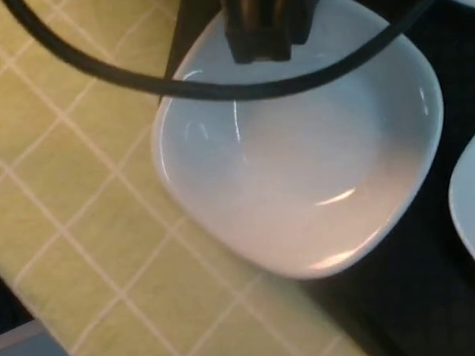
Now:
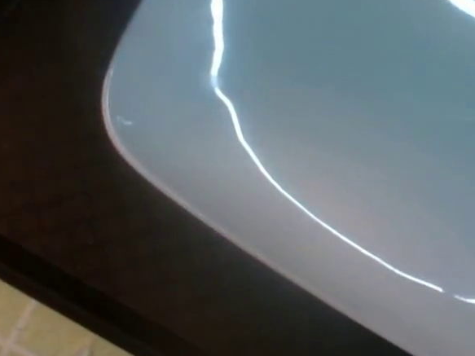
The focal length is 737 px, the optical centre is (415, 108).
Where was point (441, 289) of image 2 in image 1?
out of view
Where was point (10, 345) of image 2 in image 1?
out of view
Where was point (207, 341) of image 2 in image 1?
out of view
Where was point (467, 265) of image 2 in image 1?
out of view
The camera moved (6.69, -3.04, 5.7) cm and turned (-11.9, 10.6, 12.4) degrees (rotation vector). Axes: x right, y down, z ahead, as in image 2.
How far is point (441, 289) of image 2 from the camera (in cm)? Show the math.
Same point in image 1: out of view, so can't triangulate
Depth by eye ≈ 28.3 cm
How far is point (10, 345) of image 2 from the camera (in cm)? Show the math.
Same point in image 1: out of view, so can't triangulate
Depth by eye ≈ 29.1 cm
